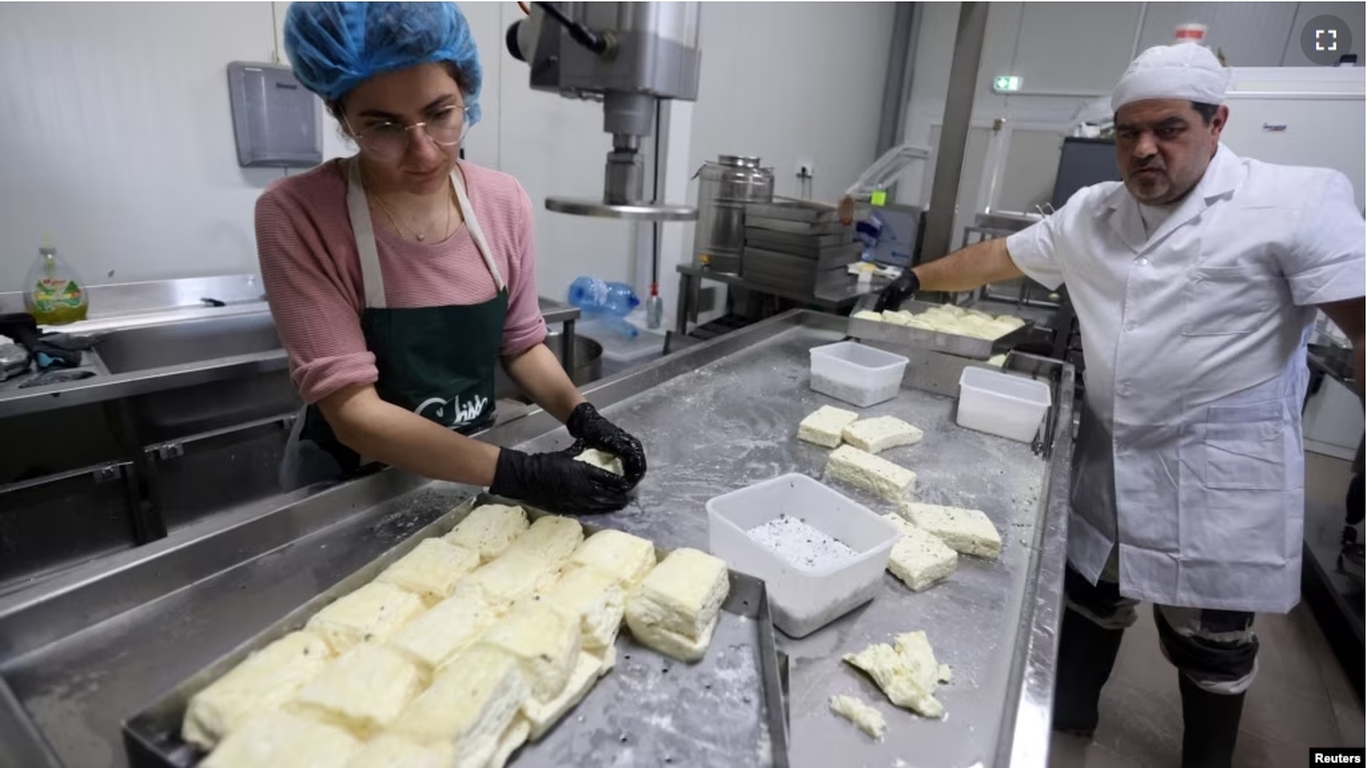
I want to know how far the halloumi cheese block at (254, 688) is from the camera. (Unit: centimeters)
Approx. 74.4 centimeters.
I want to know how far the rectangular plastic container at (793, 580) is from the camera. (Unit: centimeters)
Approx. 93.8 centimeters.
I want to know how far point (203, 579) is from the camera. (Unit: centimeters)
Approx. 95.8 centimeters.
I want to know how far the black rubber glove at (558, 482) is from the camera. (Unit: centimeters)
Approx. 111.1 centimeters.
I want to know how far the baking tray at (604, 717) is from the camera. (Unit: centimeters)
Approx. 82.0 centimeters.
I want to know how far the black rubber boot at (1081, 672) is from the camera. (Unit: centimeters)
Approx. 181.6 centimeters.
